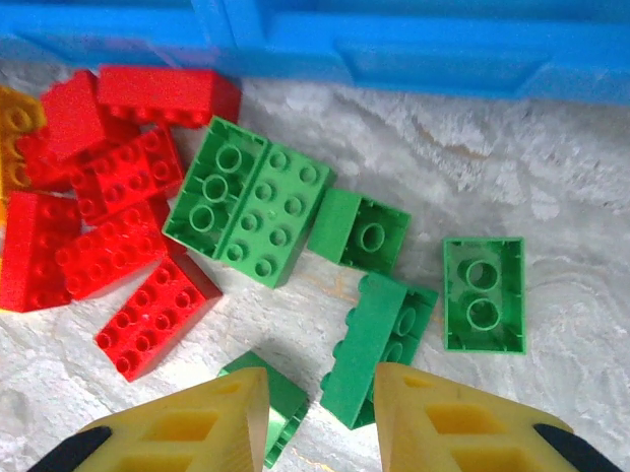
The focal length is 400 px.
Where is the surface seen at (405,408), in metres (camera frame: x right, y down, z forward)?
(0.016, 0.030, 0.069)

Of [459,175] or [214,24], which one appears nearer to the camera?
[214,24]

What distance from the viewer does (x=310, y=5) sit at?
0.195 metres

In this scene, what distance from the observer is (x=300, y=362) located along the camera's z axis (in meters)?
0.204

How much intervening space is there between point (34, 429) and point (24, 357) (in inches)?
1.73

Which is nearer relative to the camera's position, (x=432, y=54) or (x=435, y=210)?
(x=432, y=54)

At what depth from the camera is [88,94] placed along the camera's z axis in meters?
0.199

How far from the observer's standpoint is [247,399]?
7.3cm

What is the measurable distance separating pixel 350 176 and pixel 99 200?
13.5cm

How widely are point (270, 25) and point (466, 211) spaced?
4.64 inches

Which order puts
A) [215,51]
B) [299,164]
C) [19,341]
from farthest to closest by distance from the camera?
1. [19,341]
2. [299,164]
3. [215,51]

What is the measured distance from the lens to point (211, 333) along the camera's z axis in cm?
21.6

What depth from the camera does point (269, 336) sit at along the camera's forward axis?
20.8cm

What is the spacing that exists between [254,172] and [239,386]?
0.124m

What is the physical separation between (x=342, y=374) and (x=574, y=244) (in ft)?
0.388

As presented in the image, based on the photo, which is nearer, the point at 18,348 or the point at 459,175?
the point at 459,175

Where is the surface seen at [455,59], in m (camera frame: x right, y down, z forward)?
(0.050, -0.063, 0.141)

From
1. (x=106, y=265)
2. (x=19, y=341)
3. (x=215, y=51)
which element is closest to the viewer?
(x=215, y=51)

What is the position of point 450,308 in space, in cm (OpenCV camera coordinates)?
(6.3, 3.3, 18.2)

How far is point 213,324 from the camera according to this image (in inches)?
8.48

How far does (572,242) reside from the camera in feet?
0.576

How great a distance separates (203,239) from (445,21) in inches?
5.66

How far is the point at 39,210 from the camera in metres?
0.208
